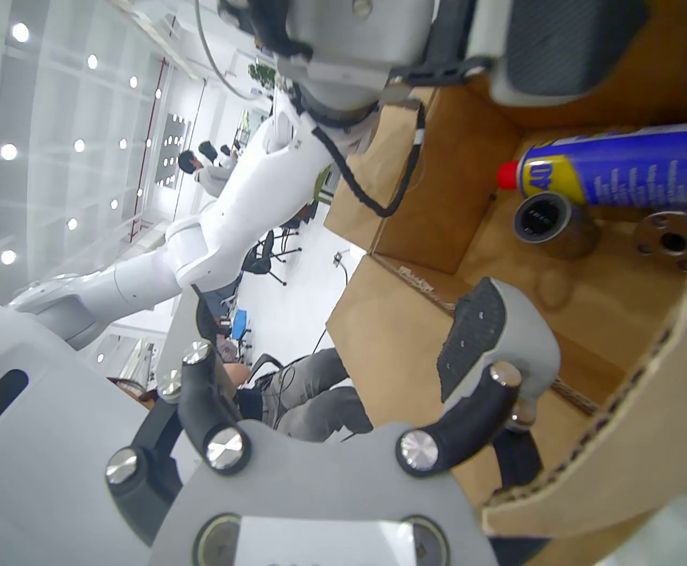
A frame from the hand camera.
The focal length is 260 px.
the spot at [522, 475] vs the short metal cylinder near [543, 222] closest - the spot at [522, 475]
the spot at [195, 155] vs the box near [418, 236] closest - the box near [418, 236]
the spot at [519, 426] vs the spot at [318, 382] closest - the spot at [519, 426]
